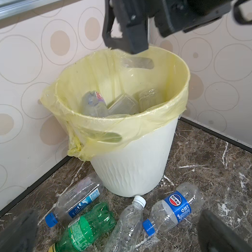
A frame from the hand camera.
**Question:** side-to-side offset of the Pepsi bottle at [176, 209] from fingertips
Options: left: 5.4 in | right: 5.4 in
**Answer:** right: 5.4 in

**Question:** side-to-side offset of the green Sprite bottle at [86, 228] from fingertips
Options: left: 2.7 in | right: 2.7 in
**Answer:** left: 2.7 in

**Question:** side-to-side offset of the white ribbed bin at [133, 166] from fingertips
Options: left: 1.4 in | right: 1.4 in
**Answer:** right: 1.4 in

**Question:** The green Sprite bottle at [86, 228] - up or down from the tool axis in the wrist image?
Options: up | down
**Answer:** down

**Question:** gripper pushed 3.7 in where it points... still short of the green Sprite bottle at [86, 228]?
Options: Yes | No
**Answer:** Yes

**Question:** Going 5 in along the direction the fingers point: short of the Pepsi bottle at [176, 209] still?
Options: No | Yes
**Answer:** Yes

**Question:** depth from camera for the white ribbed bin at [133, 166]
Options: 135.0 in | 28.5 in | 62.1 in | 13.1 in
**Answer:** 13.1 in

